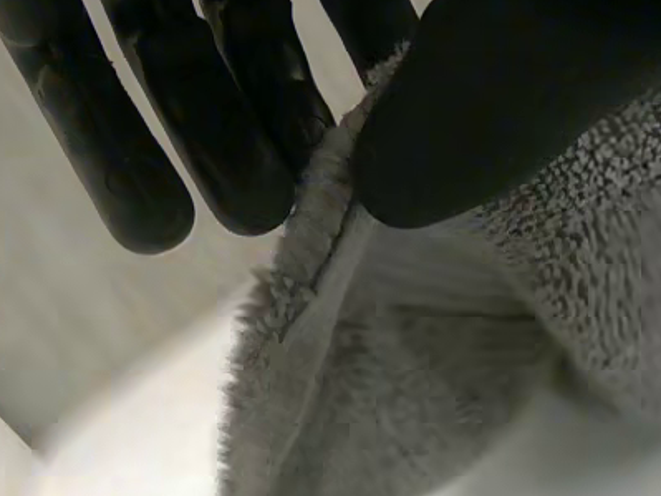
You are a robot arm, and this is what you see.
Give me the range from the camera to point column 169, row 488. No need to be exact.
Point column 169, row 488 sits about 45 centimetres away.

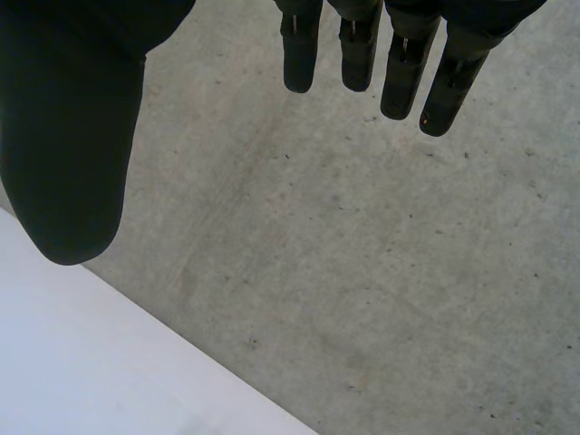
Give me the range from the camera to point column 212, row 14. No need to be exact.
Point column 212, row 14 sits about 76 centimetres away.

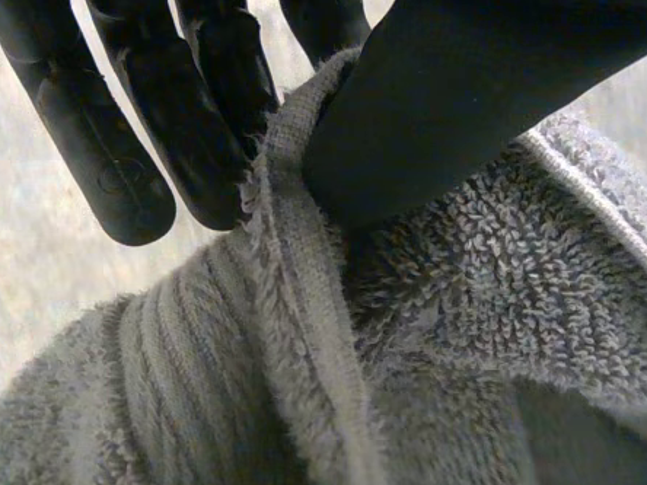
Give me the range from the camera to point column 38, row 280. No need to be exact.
Point column 38, row 280 sits about 63 centimetres away.

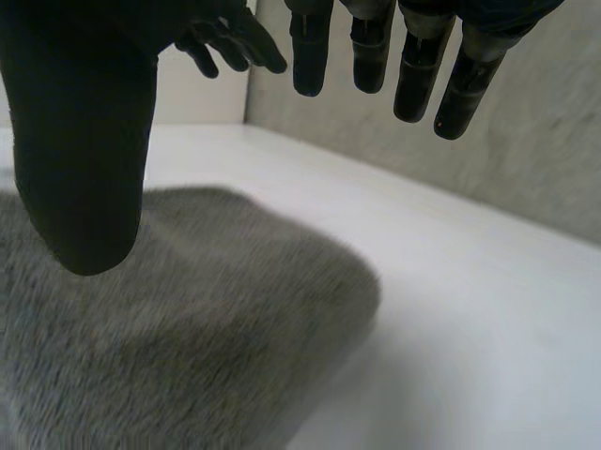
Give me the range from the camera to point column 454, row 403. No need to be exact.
Point column 454, row 403 sits about 23 centimetres away.

